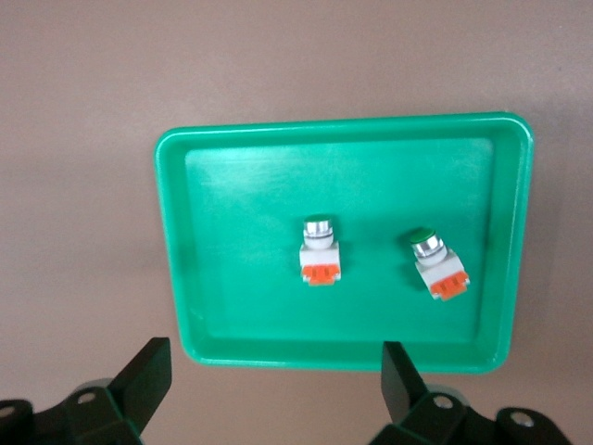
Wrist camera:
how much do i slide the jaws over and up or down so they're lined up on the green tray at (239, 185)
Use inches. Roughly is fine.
2 inches to the left, then 3 inches up.
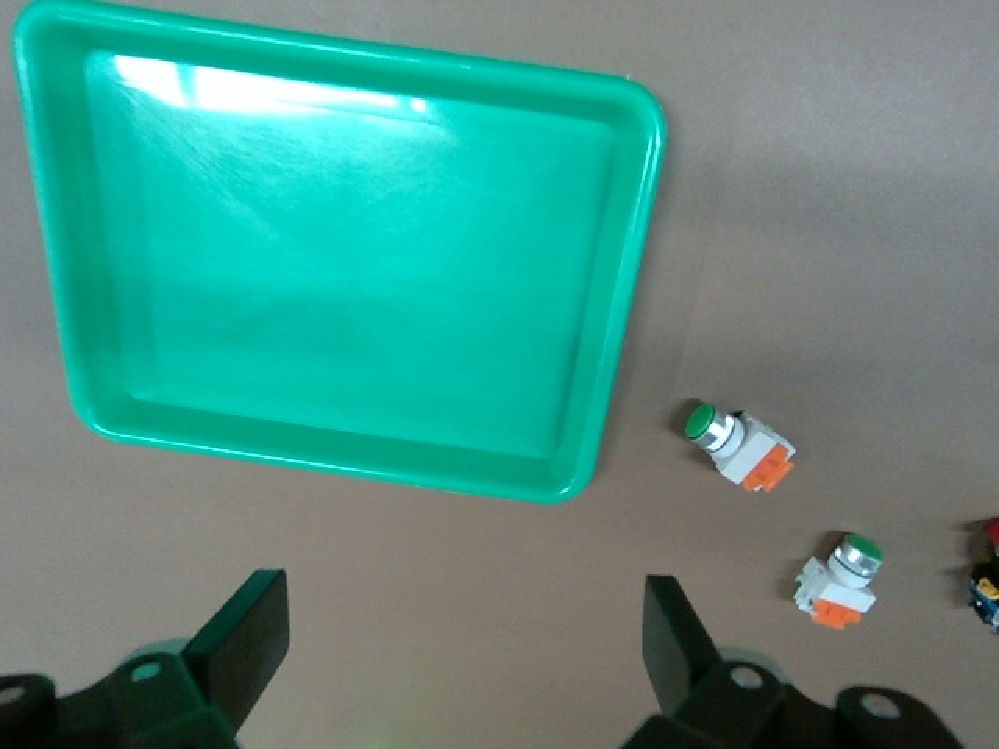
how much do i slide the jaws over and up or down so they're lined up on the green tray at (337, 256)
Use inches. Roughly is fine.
4 inches to the left, then 5 inches up.
